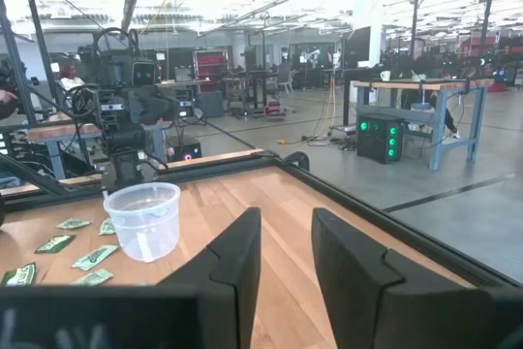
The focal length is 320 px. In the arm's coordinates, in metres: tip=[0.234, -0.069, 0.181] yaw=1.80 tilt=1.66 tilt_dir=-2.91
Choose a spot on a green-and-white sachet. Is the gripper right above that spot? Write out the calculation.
Green-and-white sachet: pixel (93, 258)
Where the gripper would land: below the picture
Error right in the picture ≈ -0.263 m
Error up in the picture ≈ 0.309 m
Picture right, in the arm's axes = (cos(yaw), sin(yaw)) = (cos(1.80), sin(1.80)) = (-0.227, 0.974)
Picture up, in the arm's axes = (-sin(yaw), cos(yaw)) = (-0.974, -0.227)
Move = error right * picture right + error up * picture up = -0.263 * (-0.227, 0.974) + 0.309 * (-0.974, -0.227) = (-0.241, -0.326) m
New position = tip + move = (0.234, -0.069) + (-0.241, -0.326) = (-0.007, -0.395) m
Distance to move = sqrt((-0.241)^2 + (-0.326)^2) = 0.405 m
Lined up (within 0.02 m)? 0.405 >= 0.02, so no
